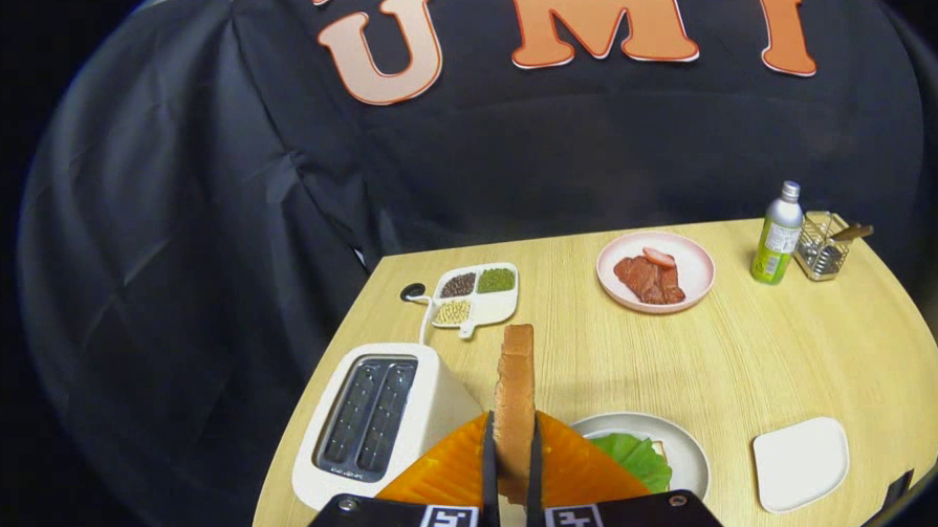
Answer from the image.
What distance is the divided dish at x=476, y=298 from the camera at? Give it in centimeters. Format: JSON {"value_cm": 57.0}
If you measured from the camera, would the bread slice at x=516, y=398 or the greens at x=639, y=458 be closer? Format: JSON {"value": "bread slice"}
How wide does the divided dish at x=476, y=298 measure? Give it in centimeters. Format: JSON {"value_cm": 14.5}
If I'm looking through this camera, how far away is the toaster at x=374, y=419? Give it in centimeters. Format: JSON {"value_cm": 24.5}
Range to the worktop at x=778, y=356? Give it in centimeters. Format: JSON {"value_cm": 35.8}
